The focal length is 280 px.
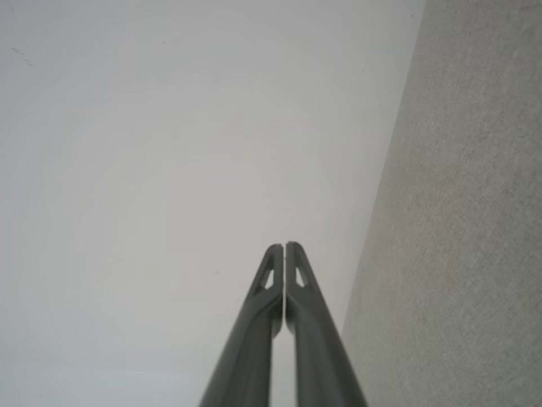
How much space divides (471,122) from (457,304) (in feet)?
0.469

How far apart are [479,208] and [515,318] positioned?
0.074 m

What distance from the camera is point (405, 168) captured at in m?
0.320

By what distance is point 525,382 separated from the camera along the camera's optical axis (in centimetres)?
15.2

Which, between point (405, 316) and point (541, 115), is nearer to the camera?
point (541, 115)

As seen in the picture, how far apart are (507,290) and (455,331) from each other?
0.223 ft

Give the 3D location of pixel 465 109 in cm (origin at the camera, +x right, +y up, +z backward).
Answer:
(15.3, 7.4, -21.0)

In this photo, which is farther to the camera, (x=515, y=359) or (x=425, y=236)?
(x=425, y=236)

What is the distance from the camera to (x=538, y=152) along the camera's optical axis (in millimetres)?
146

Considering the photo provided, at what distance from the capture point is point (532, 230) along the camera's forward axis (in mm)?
150

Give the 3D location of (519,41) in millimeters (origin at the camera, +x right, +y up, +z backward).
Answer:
(153, 100, -159)

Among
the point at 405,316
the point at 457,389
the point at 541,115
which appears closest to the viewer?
the point at 541,115

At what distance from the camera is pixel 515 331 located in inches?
6.32

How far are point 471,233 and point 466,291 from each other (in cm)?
4.5

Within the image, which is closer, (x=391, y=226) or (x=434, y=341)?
(x=434, y=341)

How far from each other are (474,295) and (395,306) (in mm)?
151

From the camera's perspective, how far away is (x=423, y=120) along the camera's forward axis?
28.0 cm

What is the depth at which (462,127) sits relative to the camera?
0.701 feet

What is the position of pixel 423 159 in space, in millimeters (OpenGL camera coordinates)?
(155, 45, -277)

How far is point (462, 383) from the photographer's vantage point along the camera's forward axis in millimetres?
205

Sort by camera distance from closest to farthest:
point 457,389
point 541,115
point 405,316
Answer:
point 541,115 → point 457,389 → point 405,316

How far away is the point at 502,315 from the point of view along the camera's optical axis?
17.0cm

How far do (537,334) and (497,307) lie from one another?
29mm
